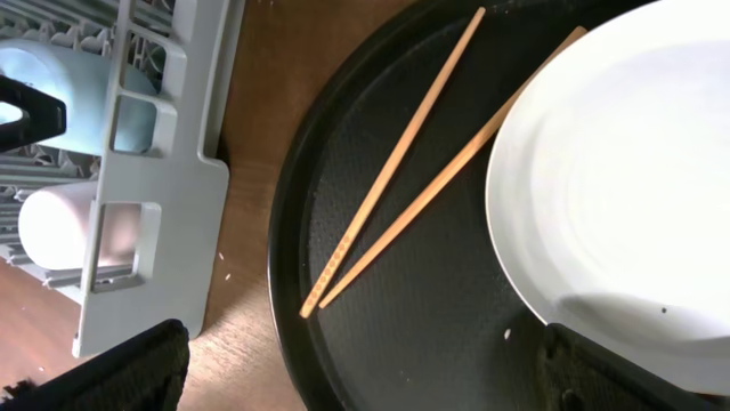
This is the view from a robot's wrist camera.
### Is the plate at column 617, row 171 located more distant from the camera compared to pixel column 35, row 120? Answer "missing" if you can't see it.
Yes.

